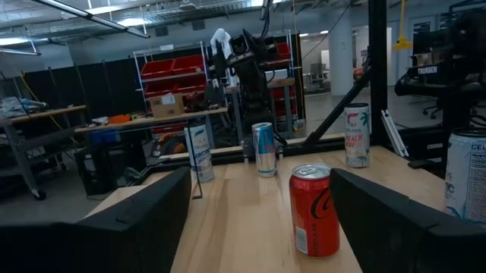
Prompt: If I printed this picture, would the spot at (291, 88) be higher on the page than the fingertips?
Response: Yes

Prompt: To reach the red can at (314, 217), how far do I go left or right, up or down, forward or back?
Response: Right: 8.0 cm, down: 14.9 cm and forward: 16.8 cm

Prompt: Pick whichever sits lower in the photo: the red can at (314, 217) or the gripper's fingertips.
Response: The red can at (314, 217)

